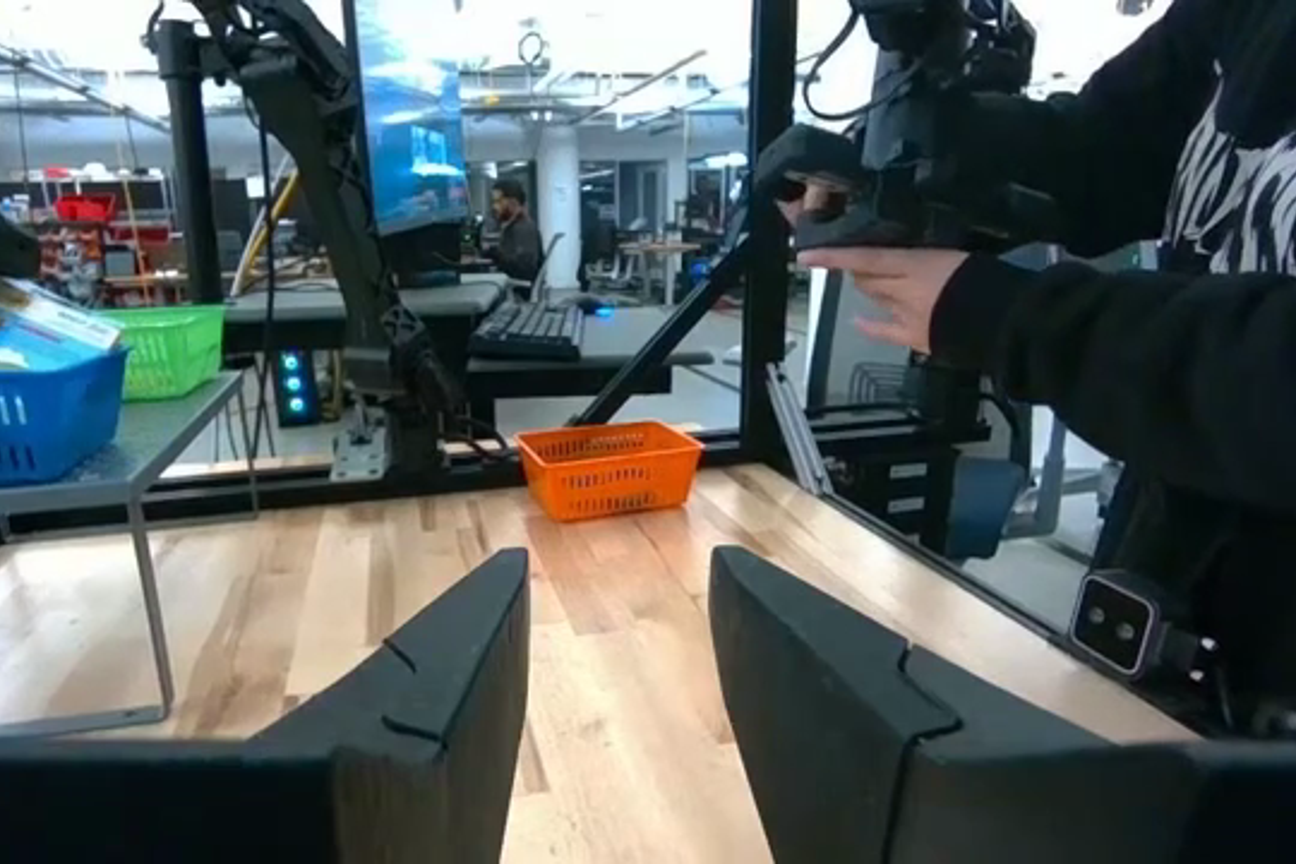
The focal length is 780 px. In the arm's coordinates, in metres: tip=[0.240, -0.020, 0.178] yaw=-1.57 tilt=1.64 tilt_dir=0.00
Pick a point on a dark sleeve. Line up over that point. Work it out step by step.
Dark sleeve: pixel (1162, 358)
Going straight down, the gripper lands: below the image
Gap right in the image ~ 0.261 m
Gap up in the image ~ 0.241 m
Image right, in the arm's axes = (cos(yaw), sin(yaw)) = (cos(-1.57), sin(-1.57)) = (0.001, -1.000)
Image up, in the arm's axes = (-sin(yaw), cos(yaw)) = (1.000, 0.001)
Move = gap right * image right + gap up * image up = 0.261 * (0.001, -1.000) + 0.241 * (1.000, 0.001) = (0.241, -0.261) m
Goal = tip + move = (0.240, -0.020) + (0.241, -0.261) = (0.481, -0.281) m
Length of the move = sqrt(0.241**2 + (-0.261)**2) = 0.355 m
Lined up before moving (within 0.02 m)? 0.355 >= 0.02, so no
